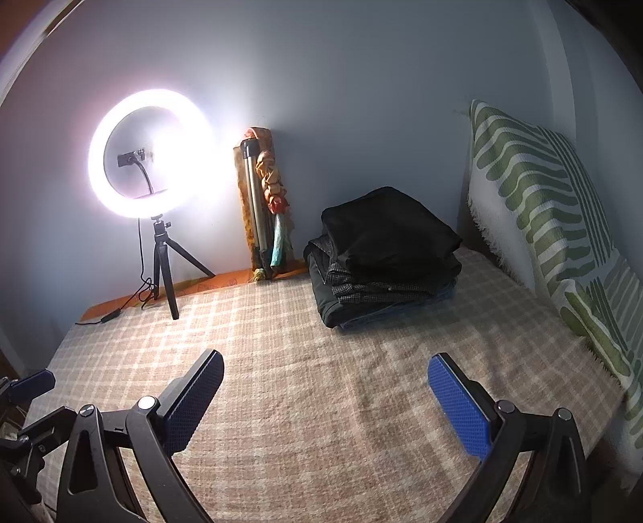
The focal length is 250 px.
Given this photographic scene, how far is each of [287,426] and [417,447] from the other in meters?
0.151

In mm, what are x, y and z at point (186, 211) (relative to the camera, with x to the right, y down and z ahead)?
(-315, -154, 498)

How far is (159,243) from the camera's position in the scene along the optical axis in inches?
17.36

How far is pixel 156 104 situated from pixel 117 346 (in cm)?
48.2

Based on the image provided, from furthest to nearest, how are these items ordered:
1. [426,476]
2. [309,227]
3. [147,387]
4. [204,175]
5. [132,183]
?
[309,227]
[204,175]
[132,183]
[147,387]
[426,476]

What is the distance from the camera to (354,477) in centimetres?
19.5

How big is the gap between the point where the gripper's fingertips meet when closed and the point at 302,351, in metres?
0.240

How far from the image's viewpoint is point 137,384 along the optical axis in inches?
11.66

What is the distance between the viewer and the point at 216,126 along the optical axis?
0.417m

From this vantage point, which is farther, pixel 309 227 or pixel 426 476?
pixel 309 227

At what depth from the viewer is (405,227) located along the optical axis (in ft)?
1.285

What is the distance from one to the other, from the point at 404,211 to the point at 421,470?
40.0 cm

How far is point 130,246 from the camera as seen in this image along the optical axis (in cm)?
50.4

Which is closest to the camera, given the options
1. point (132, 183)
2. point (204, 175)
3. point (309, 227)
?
point (132, 183)

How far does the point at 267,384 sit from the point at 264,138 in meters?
0.431

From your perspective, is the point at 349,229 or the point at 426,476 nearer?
the point at 426,476

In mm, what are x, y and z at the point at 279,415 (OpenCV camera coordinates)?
(-53, 166, 267)

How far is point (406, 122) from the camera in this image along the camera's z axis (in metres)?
0.486

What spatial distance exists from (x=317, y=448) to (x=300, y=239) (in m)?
0.464

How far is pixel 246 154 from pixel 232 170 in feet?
0.211

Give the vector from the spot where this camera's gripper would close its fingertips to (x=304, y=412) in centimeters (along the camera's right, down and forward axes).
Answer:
(-2.4, 12.4, 14.0)

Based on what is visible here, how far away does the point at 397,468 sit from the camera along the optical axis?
0.196 meters

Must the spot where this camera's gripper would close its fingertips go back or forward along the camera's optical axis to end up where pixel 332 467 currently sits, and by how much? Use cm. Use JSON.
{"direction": "forward", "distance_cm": 7.8}

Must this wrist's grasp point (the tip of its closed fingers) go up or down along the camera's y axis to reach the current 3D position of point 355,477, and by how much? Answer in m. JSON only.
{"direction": "down", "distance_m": 0.167}

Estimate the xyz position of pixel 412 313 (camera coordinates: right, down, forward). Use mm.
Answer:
(151, 59, 402)

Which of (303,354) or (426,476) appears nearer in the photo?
(426,476)

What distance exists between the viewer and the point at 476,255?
21.56 inches
